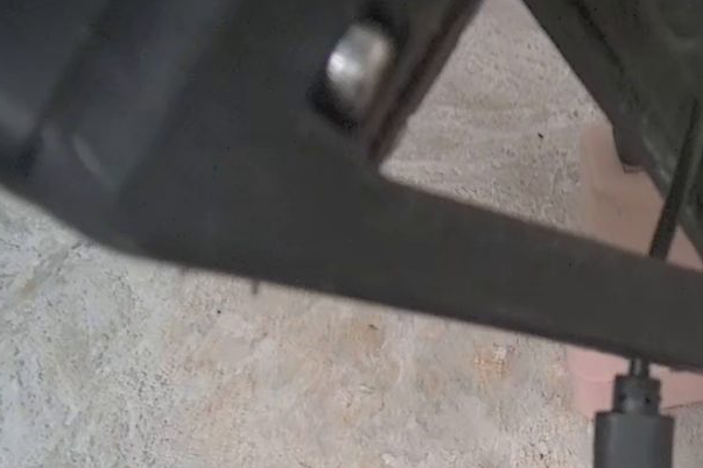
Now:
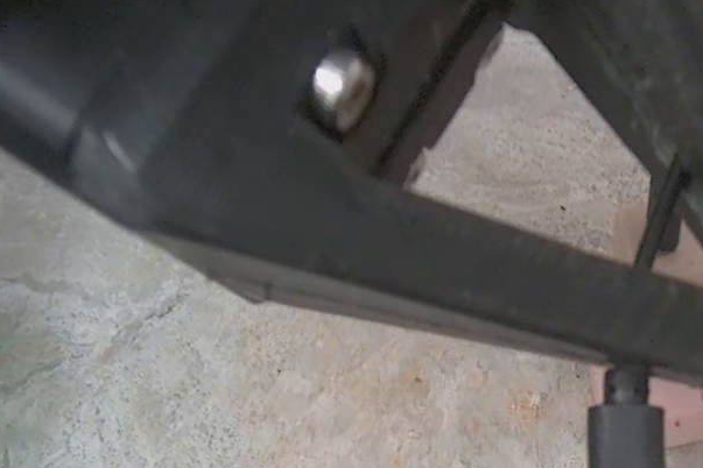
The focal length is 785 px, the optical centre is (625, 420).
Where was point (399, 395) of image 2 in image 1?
[350, 343]
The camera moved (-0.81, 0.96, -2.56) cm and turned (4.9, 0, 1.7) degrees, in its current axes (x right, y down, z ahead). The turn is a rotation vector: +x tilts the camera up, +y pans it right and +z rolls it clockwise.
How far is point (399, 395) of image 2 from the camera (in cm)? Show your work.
Same point in image 1: (350, 343)
Lens distortion: small
Corrected for the turn = (350, 343) rotated by (-4.9, 0, -1.7) degrees = (350, 419)
Disparity in x = 350 - 399 = -49 px
Pixels from centre = 350 - 625 = -275 px
Depth = (focal length * move right - pixels from centre * move ahead) / disparity = (785 * (-0.81) - (-275) * (-2.56)) / (-49) = (-635.85 - 704) / (-49) = -1339.85 / (-49) = 27.3 cm
